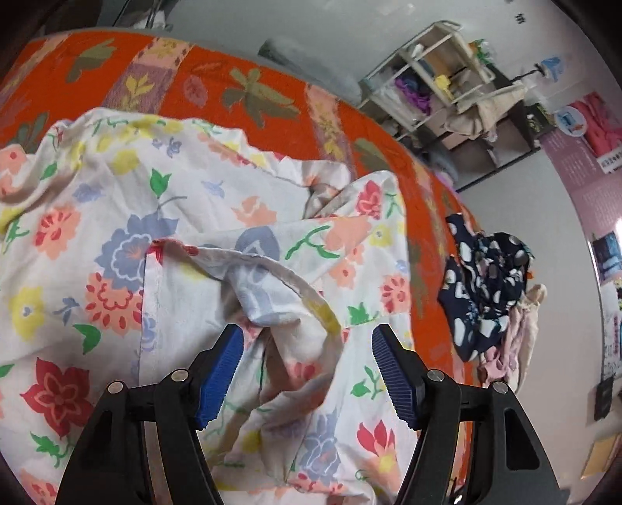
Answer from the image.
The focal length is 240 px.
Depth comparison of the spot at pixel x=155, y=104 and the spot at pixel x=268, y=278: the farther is the spot at pixel x=155, y=104.
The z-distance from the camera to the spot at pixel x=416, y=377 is 71 mm.
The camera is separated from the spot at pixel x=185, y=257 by 116 mm.
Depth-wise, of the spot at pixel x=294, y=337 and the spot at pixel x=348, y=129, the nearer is the spot at pixel x=294, y=337.
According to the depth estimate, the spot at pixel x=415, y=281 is 301 mm from the camera.
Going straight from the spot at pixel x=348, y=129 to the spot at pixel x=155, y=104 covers 271 mm.
